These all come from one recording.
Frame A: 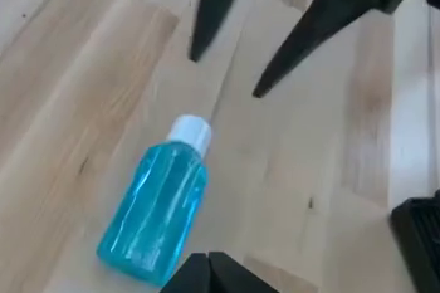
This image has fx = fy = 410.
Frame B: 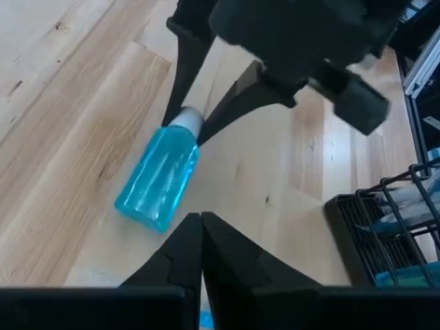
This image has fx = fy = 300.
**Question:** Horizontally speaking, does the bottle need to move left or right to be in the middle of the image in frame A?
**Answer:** right

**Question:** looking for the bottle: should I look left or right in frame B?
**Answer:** left

